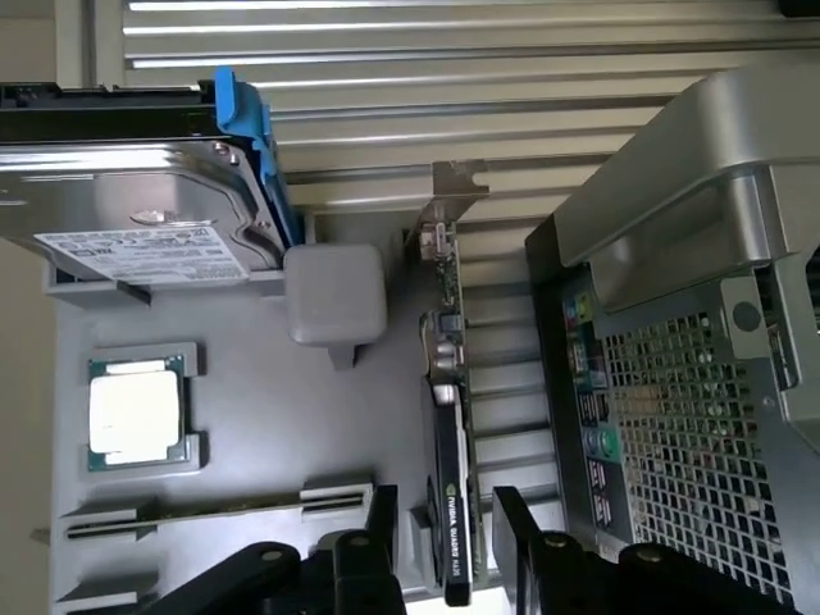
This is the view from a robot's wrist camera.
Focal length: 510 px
Planning a pinch grasp: is the grey square block narrower than the 10 millimetres finger gap? Write 1 for yes and 0 for no.
=> 0
Depth to the grey square block, please. Measure in millimetres. A rough figure will do. Leave out the unit.
=> 142
